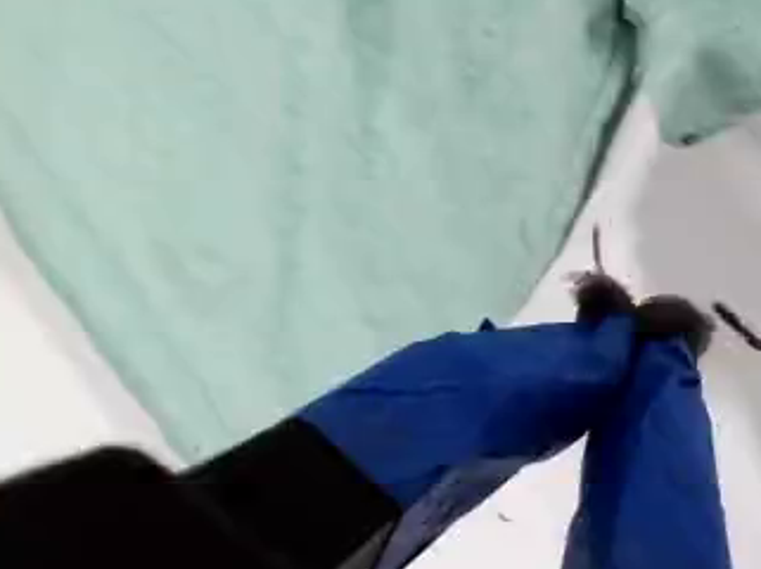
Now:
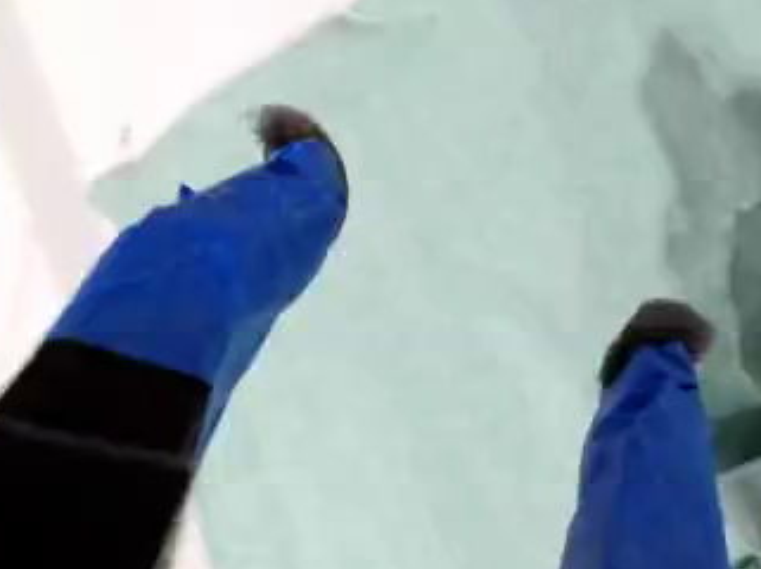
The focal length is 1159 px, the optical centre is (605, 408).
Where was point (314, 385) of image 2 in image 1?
[52, 40]
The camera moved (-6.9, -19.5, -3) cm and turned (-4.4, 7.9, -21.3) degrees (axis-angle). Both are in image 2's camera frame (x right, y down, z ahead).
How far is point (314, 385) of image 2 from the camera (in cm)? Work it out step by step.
Same point in image 1: (52, 40)
Lens distortion: small
Corrected for the turn = (52, 40) rotated by (4.4, -7.9, 21.3) degrees = (34, -319)
Parallax in y = -319 − 385 = -704 px
Pixels from centre = -319 − 408 = -727 px
Depth = (focal length × move down − pixels from centre × move ahead) / parallax = (1159 × (-19.5) − (-727) × (-3)) / (-704) = (-22600.5 − 2181) / (-704) = -24781.5 / (-704) = 35.2 cm
